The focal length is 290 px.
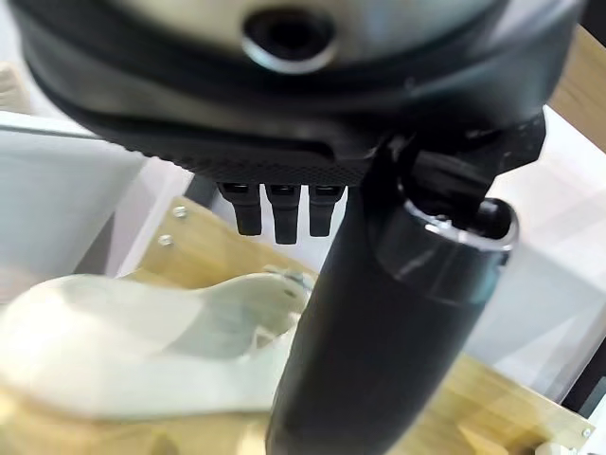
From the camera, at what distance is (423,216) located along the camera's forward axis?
59 millimetres

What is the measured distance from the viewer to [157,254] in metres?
0.285

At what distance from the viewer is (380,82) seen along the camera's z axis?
0.157ft

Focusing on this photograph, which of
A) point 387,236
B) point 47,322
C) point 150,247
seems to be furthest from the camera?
point 150,247

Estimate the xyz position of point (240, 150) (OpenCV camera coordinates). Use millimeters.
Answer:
(-16, -19, 60)

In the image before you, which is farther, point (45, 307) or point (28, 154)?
point (28, 154)

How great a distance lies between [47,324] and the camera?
0.153 meters

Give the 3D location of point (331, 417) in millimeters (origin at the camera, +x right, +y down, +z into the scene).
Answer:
(5, 56, 90)

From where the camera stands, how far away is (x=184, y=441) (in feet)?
0.557

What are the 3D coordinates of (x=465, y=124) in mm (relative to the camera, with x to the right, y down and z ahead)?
(29, -22, 56)

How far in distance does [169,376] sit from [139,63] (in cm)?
19.0

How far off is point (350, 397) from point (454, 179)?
2.58 inches

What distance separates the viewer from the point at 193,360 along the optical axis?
19.0cm

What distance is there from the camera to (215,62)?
0.046m

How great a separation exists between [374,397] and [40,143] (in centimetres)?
46.7

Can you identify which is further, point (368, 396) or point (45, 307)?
point (45, 307)

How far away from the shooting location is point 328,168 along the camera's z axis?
0.221ft

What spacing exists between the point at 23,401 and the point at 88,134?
36.3cm

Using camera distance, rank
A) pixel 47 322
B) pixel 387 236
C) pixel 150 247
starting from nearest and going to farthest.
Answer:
pixel 387 236 < pixel 47 322 < pixel 150 247

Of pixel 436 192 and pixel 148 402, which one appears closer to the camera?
pixel 436 192

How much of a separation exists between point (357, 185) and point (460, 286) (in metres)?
0.034

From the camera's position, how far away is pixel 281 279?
0.812 ft

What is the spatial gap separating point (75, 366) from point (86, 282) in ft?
0.169
